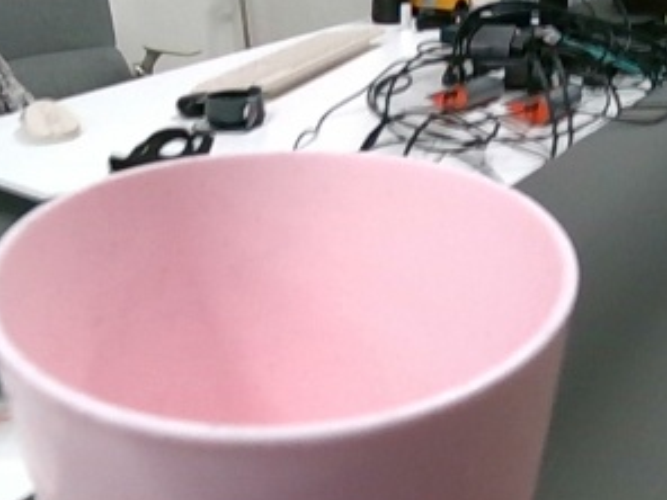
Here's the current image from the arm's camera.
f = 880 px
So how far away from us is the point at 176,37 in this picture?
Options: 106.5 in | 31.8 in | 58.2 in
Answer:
106.5 in
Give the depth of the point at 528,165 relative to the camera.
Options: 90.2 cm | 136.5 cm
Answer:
90.2 cm
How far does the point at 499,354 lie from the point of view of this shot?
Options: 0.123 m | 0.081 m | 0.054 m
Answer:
0.123 m
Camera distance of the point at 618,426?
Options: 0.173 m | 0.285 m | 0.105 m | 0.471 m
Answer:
0.471 m
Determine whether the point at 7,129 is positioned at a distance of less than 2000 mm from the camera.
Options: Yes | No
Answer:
Yes
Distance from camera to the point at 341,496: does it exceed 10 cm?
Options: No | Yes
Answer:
No
